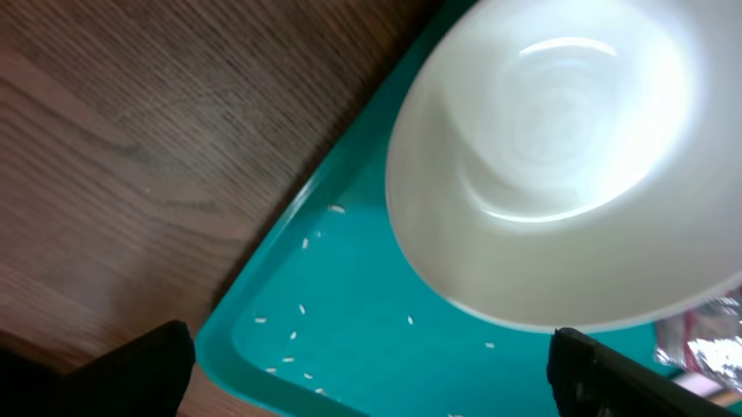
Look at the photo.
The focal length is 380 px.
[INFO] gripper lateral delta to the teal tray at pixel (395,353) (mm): right 14
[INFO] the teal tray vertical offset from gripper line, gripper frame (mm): down 100
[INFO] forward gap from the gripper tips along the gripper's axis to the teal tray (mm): 89
